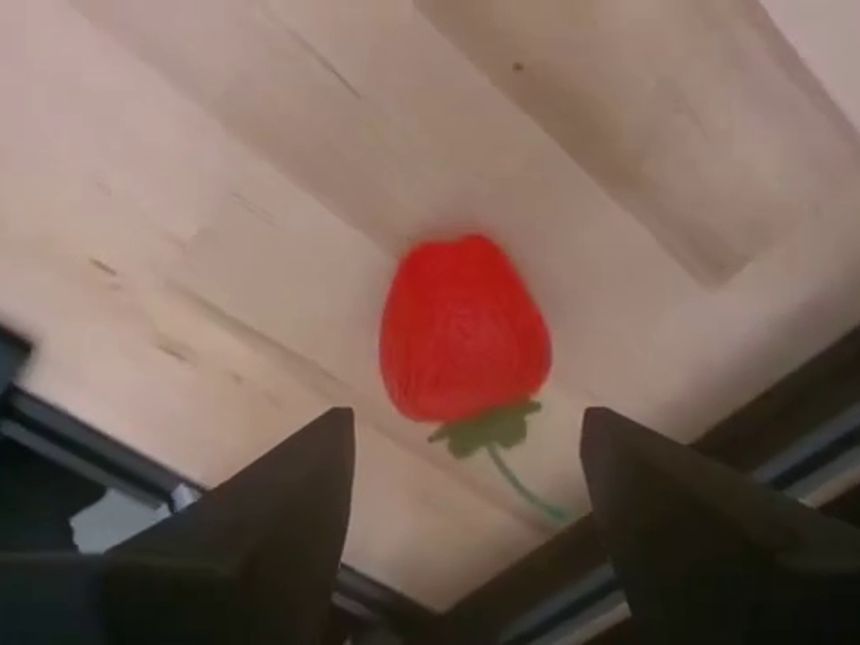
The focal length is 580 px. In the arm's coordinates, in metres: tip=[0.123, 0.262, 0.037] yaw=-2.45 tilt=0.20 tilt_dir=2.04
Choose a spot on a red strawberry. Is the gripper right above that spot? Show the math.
Red strawberry: pixel (464, 332)
Spot straight below the gripper: (475, 379)
Gap right in the picture ≈ -0.002 m
Gap up in the picture ≈ 0.009 m
Picture right, in the arm's axes = (cos(yaw), sin(yaw)) = (cos(-2.45), sin(-2.45)) = (-0.770, -0.638)
Picture up, in the arm's axes = (-sin(yaw), cos(yaw)) = (0.638, -0.770)
Move = gap right × picture right + gap up × picture up = -0.002 × (-0.770, -0.638) + 0.009 × (0.638, -0.770) = (0.007, -0.006) m
Target = tip + move = (0.123, 0.262) + (0.007, -0.006) = (0.130, 0.256) m
Distance to move = √(0.007² + (-0.006)²) = 0.009 m
Lined up (within 0.02 m)? 0.009 < 0.02, so yes
